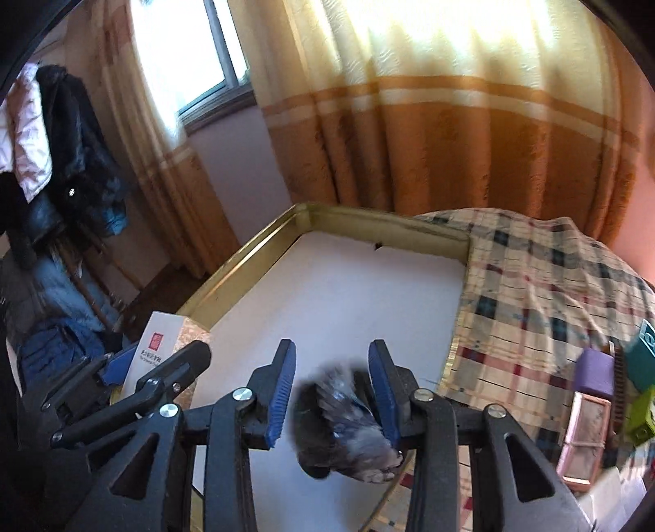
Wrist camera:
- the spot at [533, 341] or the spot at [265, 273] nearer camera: The spot at [533, 341].
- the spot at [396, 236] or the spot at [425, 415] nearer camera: The spot at [425, 415].
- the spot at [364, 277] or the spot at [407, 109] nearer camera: The spot at [364, 277].
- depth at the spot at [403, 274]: 0.23 meters.
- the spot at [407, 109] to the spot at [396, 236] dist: 0.37 meters.
